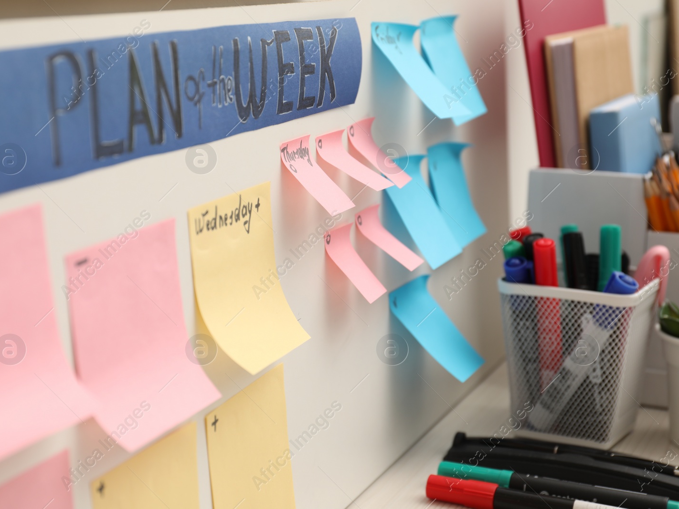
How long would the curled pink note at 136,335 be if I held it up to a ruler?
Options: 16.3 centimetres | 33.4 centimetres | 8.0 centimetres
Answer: 8.0 centimetres
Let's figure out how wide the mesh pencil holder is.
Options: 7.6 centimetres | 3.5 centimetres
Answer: 7.6 centimetres
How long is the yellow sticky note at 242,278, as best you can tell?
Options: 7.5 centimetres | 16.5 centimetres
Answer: 7.5 centimetres
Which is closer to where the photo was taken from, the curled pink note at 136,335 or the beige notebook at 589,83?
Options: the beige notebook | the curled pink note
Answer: the curled pink note
